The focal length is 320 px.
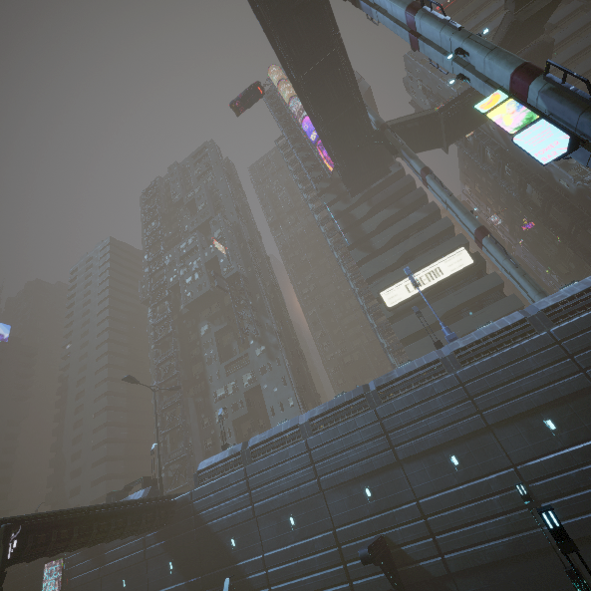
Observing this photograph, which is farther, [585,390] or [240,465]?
[240,465]

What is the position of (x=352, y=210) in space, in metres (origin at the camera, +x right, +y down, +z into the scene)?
(7.99, -12.03, 46.10)

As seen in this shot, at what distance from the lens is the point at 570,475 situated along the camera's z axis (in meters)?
17.2

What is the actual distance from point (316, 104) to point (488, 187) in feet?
107

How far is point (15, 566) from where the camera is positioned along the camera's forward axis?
3458cm

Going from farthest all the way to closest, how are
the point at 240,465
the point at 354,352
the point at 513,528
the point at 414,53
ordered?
1. the point at 354,352
2. the point at 414,53
3. the point at 240,465
4. the point at 513,528

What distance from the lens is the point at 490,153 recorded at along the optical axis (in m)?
44.9

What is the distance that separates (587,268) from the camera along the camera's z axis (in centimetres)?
4064

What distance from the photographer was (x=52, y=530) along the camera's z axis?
19.7 meters

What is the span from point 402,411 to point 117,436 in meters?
56.3

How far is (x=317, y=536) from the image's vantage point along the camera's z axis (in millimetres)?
21544

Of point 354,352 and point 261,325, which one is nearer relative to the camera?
point 261,325

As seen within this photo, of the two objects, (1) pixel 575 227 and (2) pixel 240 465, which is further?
(1) pixel 575 227

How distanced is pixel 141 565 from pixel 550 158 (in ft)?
130

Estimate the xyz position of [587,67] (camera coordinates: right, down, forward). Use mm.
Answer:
(31540, -24663, 36020)

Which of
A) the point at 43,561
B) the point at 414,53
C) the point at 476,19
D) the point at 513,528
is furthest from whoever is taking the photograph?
the point at 414,53

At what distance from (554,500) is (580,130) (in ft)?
59.2

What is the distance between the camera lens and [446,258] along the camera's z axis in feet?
118

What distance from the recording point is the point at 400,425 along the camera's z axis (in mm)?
21883

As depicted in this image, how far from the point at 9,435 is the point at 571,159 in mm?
109119

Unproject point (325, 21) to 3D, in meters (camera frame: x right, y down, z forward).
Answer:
(2.56, -24.19, 28.89)

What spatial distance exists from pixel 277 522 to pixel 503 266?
87.0 feet

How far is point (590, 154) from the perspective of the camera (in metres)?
12.2
